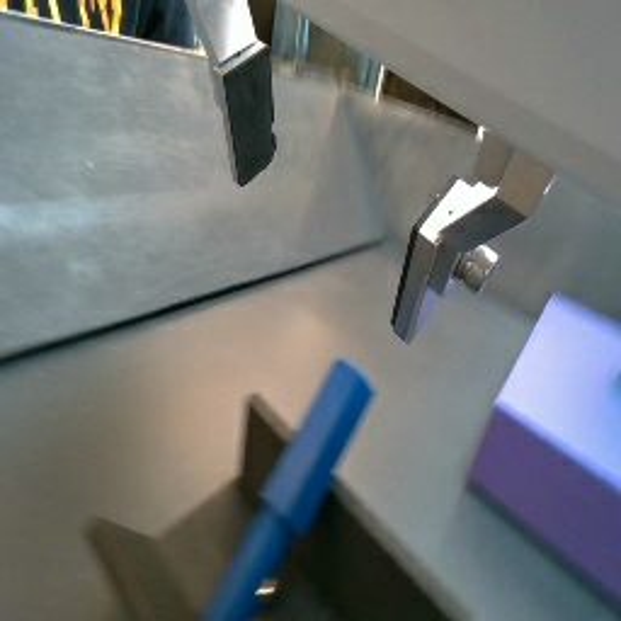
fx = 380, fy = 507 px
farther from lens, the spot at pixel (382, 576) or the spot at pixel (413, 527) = The spot at pixel (413, 527)
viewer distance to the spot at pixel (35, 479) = 0.194 metres
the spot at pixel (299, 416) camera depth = 0.272 metres
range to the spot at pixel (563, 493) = 0.218 metres
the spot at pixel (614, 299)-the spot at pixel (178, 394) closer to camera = The spot at pixel (178, 394)
